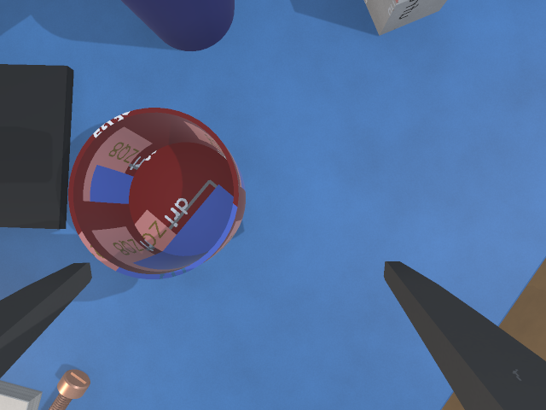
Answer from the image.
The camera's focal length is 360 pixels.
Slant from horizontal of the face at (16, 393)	89 deg
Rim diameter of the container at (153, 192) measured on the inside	6.8 cm
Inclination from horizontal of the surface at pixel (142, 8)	83 deg
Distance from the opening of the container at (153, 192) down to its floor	5.1 cm
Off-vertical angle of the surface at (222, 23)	7 deg
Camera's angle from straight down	2 deg
